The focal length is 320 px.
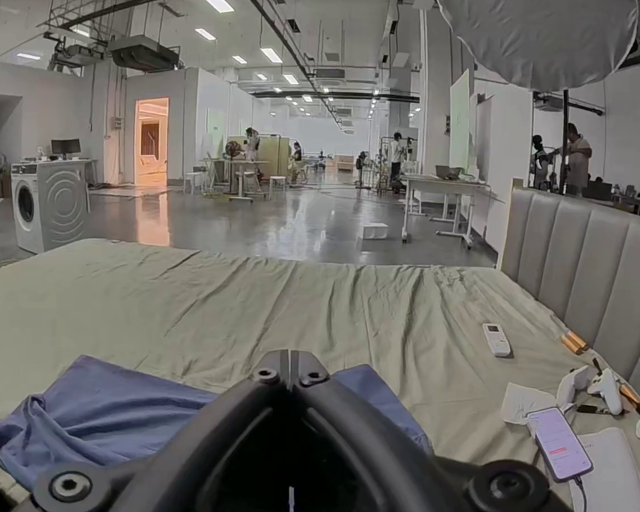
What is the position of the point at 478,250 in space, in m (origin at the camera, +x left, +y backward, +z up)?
(-1.750, -3.269, 0.020)

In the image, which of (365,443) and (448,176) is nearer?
(365,443)

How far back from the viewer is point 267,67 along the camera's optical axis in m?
7.253

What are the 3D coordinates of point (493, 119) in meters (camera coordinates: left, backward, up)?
(-2.104, -3.222, 1.545)

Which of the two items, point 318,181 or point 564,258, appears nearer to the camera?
point 564,258

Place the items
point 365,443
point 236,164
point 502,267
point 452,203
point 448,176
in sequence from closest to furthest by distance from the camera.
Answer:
1. point 365,443
2. point 502,267
3. point 448,176
4. point 452,203
5. point 236,164

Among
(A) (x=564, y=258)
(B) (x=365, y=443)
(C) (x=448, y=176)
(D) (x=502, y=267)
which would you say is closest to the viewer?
(B) (x=365, y=443)

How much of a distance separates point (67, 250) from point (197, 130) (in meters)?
6.581

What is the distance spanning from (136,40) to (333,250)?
6308 millimetres

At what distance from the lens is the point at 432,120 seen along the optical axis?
554.6cm

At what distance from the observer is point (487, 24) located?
37.47 inches

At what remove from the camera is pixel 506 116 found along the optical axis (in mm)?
2798

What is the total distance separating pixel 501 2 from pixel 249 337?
1439mm

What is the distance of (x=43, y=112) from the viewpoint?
16.073ft

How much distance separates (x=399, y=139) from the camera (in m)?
7.097

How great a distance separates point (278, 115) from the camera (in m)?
7.333

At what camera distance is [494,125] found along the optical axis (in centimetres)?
317.7

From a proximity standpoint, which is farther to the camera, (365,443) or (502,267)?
(502,267)

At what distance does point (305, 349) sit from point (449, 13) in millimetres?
1387

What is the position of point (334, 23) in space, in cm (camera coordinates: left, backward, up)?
(-53.2, -701.0, 617.0)

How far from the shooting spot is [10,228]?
2806 millimetres

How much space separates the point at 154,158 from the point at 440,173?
6872mm

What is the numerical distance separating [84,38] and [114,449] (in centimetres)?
812.3
